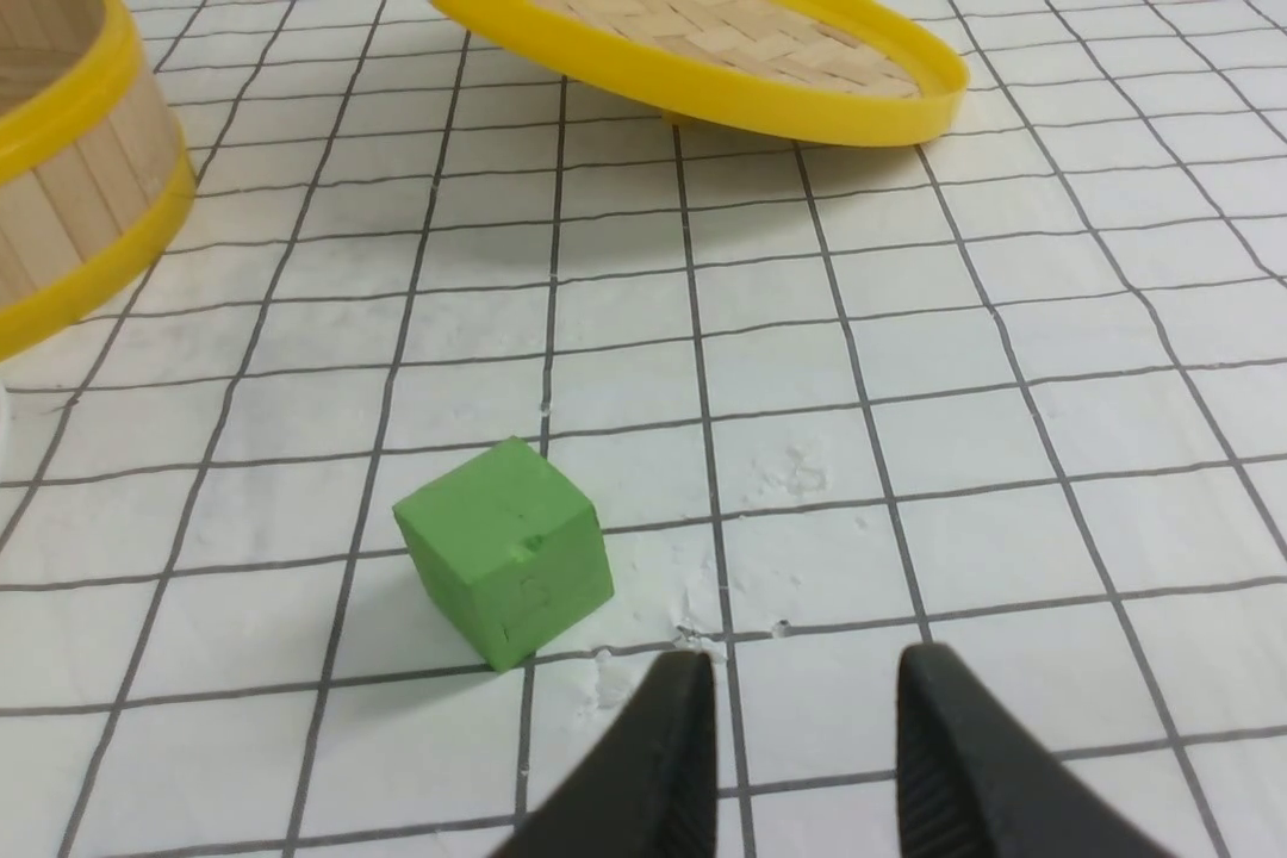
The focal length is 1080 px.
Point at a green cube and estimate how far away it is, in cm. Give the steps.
Pixel: (502, 522)
Endpoints: (454, 470), (566, 629)
Apparent size = sqrt((566 - 454)**2 + (629 - 470)**2) = 194 px
Actual size ~ 4.6 cm
Distance from the camera = focal length * actual size / apparent size = 1080 * 4.6 / 194 = 25.6 cm
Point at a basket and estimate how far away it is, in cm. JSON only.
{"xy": [84, 168], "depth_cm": 35.6}
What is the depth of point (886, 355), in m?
0.336
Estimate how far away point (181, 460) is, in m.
0.313
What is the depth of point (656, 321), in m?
0.354
